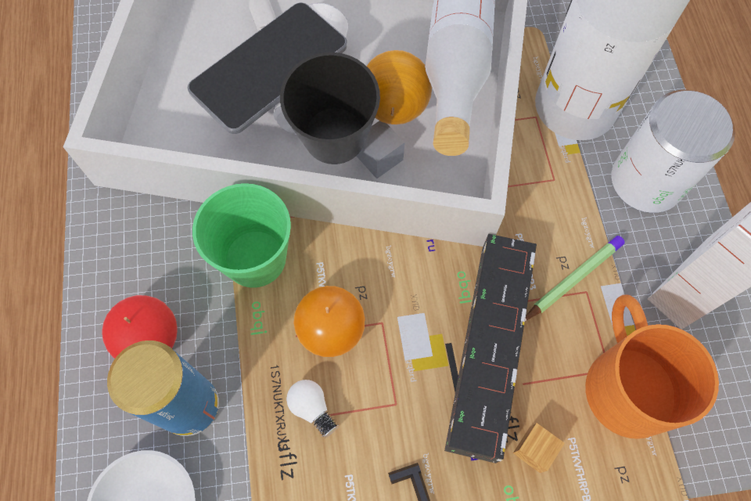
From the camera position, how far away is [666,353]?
58.7 cm

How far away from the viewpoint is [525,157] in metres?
0.694

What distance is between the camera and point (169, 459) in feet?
1.831

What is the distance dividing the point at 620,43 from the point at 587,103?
0.088 m

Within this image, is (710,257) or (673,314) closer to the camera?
(710,257)

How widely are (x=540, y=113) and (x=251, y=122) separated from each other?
29.9 cm

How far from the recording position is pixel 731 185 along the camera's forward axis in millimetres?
1380

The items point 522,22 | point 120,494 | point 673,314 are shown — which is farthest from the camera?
point 522,22

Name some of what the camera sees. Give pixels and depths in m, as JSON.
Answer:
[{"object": "cup", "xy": [243, 233], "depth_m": 0.654}]

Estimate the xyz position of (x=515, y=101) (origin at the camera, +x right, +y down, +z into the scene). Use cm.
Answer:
(13.1, -13.9, 63.1)

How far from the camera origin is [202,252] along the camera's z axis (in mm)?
572

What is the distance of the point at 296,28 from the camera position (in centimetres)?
67.9

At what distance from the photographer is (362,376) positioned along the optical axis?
0.609 meters

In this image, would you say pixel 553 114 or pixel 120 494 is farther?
pixel 553 114

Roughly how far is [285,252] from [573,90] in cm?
31.1

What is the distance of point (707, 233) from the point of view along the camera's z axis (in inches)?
26.25

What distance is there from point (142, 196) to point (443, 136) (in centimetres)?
31.5

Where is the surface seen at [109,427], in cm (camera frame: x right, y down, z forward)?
(-23.4, 15.5, 59.3)
